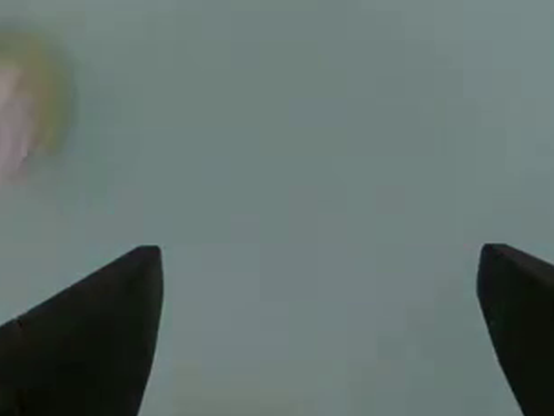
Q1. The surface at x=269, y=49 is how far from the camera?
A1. ~19.9 cm.

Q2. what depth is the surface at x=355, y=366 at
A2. ~24.9 cm.

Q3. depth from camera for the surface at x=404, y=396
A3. ~25.2 cm.

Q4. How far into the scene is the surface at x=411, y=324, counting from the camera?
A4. ~23.7 cm.

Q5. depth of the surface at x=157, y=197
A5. ~22.7 cm.

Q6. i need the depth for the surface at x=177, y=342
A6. ~25.3 cm.

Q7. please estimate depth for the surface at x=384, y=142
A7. ~20.8 cm.

